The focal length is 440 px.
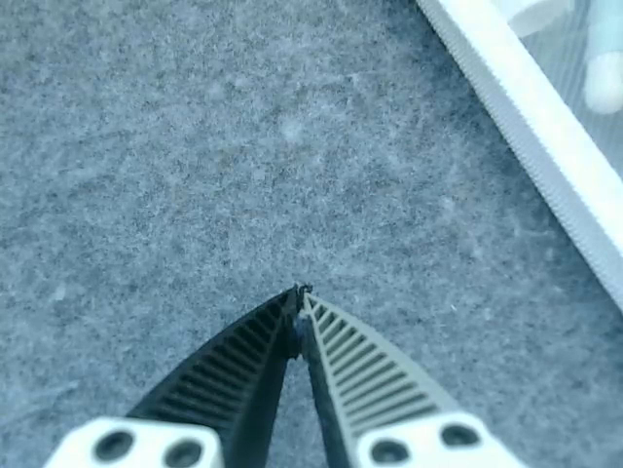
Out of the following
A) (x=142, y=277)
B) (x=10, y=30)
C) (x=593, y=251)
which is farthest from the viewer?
(x=10, y=30)

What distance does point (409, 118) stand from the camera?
0.141 metres

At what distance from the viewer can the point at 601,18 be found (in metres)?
0.136

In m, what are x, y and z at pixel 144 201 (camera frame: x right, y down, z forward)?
(-0.057, -0.013, 0.152)

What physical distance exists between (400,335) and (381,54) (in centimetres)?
9.1

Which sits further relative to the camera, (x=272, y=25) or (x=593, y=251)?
(x=272, y=25)

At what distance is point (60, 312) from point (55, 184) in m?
0.045

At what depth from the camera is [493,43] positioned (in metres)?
0.129

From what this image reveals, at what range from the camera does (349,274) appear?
0.137m

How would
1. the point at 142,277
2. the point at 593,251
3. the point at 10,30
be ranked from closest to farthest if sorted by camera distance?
the point at 593,251
the point at 142,277
the point at 10,30

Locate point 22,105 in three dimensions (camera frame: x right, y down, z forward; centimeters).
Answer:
(-10.8, -5.0, 16.5)

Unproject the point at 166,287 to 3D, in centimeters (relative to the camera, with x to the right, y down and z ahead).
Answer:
(-4.7, 1.6, 14.6)

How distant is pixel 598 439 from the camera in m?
0.121

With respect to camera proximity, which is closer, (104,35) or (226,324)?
(226,324)

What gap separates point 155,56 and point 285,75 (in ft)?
0.162

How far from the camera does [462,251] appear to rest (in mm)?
133

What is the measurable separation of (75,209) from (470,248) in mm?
134

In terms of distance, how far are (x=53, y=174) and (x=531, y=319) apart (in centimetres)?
16.6

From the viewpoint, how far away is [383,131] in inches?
5.58

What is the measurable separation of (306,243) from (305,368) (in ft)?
0.127

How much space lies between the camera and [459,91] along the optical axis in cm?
14.0

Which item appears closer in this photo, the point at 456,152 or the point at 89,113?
the point at 456,152

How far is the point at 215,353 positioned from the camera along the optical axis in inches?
3.92
